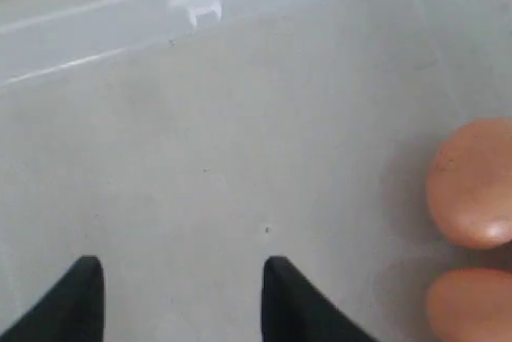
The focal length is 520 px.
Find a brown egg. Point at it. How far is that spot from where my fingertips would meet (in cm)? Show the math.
Where the fingertips would meet: at (188, 293), depth ≈ 12.0 cm
Brown egg: at (479, 181), depth ≈ 20.8 cm
Forward = object depth − fingertip depth = 20.8 − 12.0 = 8.8 cm
Right of the fingertips ≈ 11.4 cm
Down from the fingertips ≈ -2.1 cm
Total distance = √(forward² + right² + down²) = √(8.8² + 11.4² + (-2.1)²) = 14.6 cm
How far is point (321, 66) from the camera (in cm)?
26.3
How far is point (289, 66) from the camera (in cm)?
26.1
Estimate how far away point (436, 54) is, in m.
0.269
